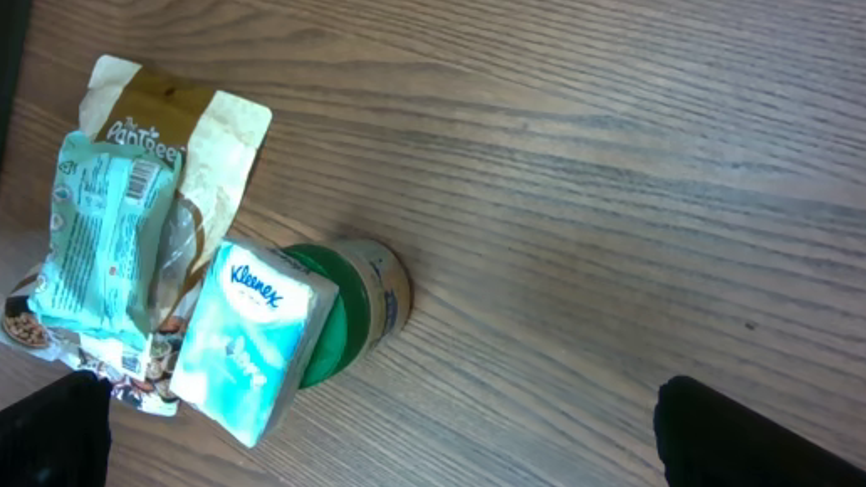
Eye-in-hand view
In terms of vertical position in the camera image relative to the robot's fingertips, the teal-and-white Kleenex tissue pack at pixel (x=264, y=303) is further up.
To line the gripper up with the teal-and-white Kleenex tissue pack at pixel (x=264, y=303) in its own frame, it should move 2.2 inches to the left and 2.3 inches down.
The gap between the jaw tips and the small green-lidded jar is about 7.0 inches.
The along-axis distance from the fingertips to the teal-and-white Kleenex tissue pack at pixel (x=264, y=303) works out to 4.5 inches.
